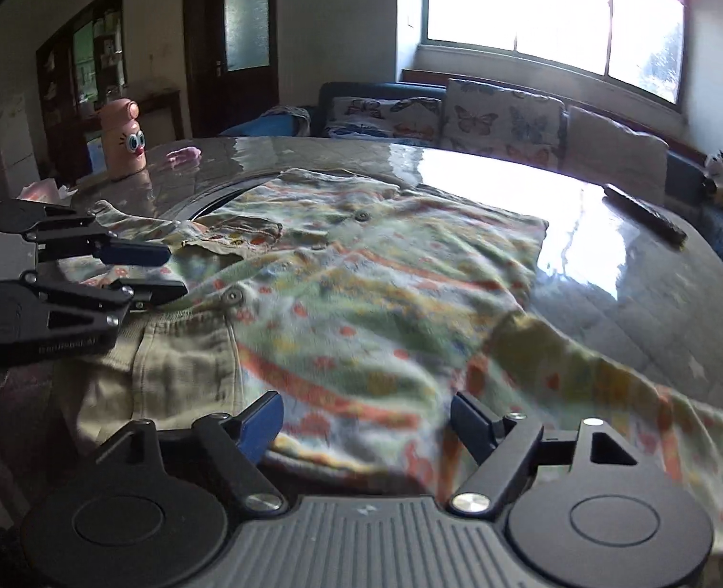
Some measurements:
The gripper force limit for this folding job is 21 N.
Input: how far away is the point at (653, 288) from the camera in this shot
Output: roughly 260 mm
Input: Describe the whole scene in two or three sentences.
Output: A multicolored patterned garment with buttons is spread out on a shiny table, with black gripper fingers in the foreground and another dark gripper reaching in from the left. A pink bottle with a cartoon face and a black remote also sit on the table. Behind it are a sofa with patterned cushions, a bright window and a dark door.
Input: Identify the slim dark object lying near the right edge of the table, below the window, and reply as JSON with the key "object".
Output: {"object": "black remote control"}
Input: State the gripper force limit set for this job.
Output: 21 N
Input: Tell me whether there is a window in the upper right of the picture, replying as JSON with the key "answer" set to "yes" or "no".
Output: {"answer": "yes"}
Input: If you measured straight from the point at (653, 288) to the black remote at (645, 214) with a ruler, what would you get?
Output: roughly 232 mm
